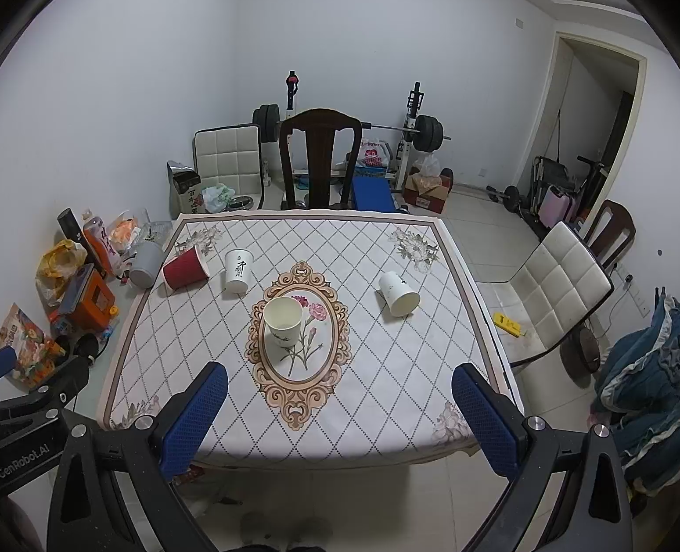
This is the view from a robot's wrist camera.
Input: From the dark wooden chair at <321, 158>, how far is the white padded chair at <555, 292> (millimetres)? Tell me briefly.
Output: 1256 mm
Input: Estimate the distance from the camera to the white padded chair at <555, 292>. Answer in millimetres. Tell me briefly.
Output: About 842 mm from the camera.
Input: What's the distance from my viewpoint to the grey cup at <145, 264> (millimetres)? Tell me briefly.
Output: Roughly 549 mm from the viewpoint.
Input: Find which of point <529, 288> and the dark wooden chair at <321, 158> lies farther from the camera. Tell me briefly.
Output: It's the dark wooden chair at <321, 158>.
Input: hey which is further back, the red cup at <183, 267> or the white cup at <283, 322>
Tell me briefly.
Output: the red cup
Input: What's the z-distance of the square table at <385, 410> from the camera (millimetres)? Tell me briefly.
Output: Estimated at 439 mm.
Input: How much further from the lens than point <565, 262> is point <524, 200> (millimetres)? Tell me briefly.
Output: That's about 1672 mm.
